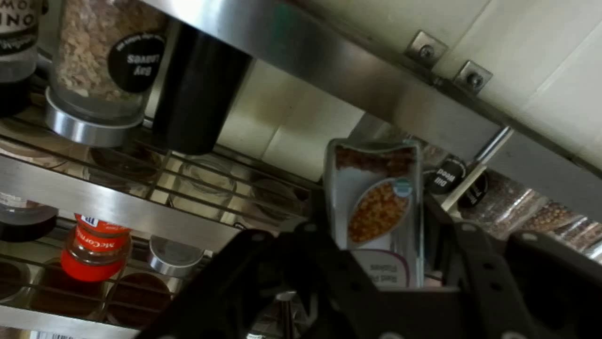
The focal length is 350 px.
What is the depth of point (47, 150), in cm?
18.7
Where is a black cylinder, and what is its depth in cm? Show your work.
Position in the image: (208, 64)
Endpoints: (164, 81), (229, 107)
Size in the image = sqrt((229 - 164)**2 + (107 - 81)**2) = 70 px
Physical size ~ 3.6 cm
Depth = focal length * physical size / size in the image = 350 * 3.6 / 70 = 18.0 cm
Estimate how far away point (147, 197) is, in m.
0.20
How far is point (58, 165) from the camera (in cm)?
18.6
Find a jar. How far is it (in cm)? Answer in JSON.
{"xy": [498, 204], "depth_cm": 23.2}
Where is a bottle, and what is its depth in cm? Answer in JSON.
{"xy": [97, 250], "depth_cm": 24.9}
